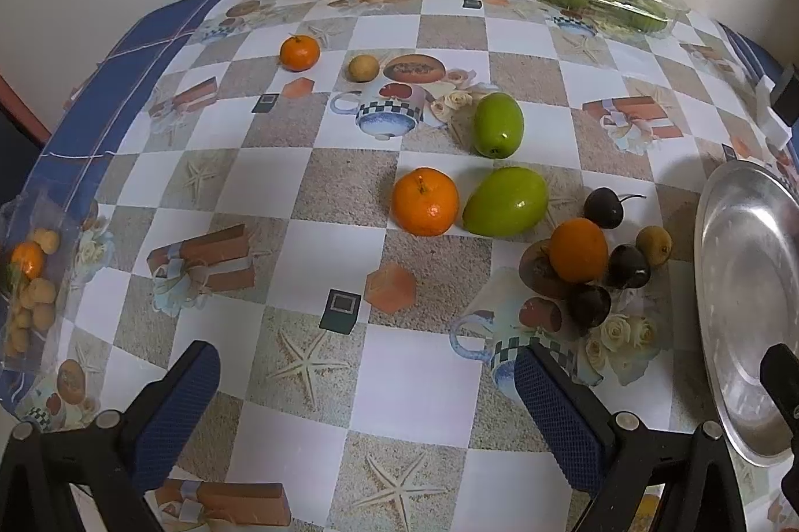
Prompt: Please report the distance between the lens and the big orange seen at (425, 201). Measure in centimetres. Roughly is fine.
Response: The big orange seen at (425, 201) sits about 19 cm away.

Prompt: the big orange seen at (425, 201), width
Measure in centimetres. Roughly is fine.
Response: 4 cm wide.

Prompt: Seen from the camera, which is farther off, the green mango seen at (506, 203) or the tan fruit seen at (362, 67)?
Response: the tan fruit

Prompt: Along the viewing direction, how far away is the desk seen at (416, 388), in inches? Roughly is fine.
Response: 7 in, roughly.

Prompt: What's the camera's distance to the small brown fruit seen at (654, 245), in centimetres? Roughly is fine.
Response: Close to 16 cm.

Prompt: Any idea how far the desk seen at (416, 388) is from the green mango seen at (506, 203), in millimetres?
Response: About 112 mm, straight-line.

